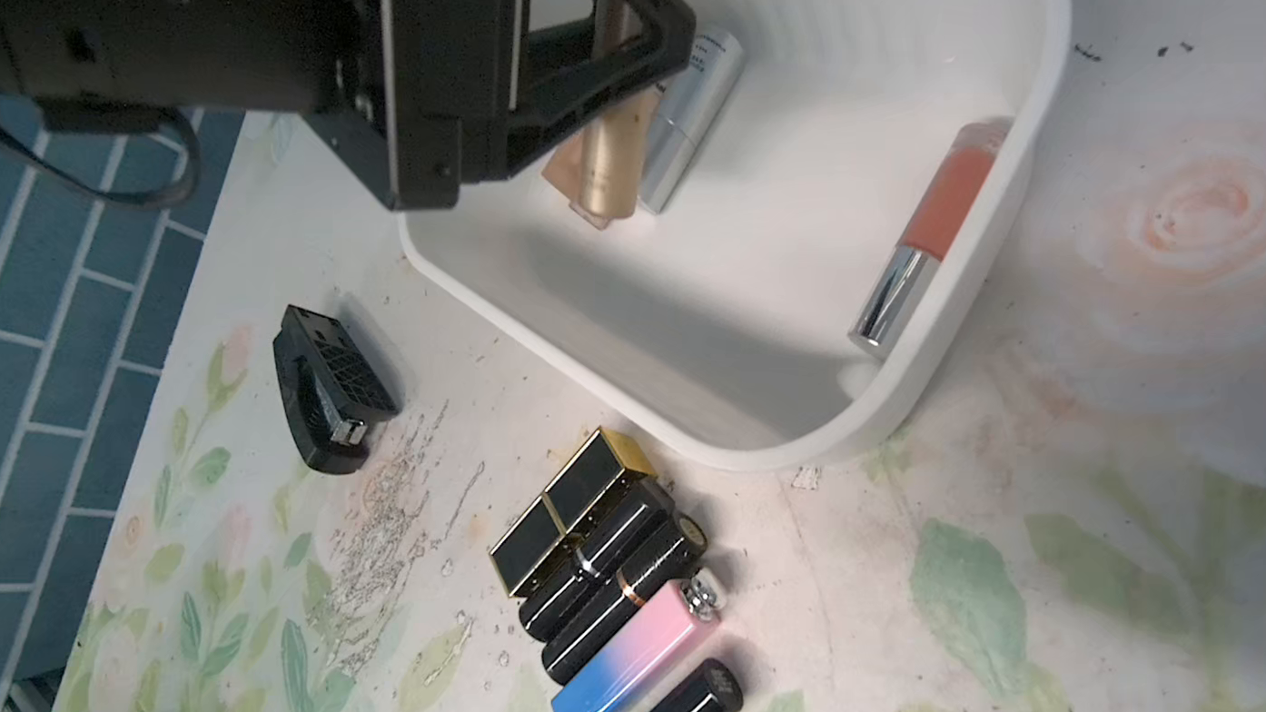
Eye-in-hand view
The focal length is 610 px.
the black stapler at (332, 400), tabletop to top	3.1 centimetres
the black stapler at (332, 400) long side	9.2 centimetres
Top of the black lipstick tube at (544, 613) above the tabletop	2.1 centimetres
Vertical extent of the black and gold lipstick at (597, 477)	2.3 centimetres
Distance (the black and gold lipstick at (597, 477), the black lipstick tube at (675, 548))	4.3 centimetres
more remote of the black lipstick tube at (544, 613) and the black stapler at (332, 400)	The black stapler
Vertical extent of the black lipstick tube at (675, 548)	2.0 centimetres
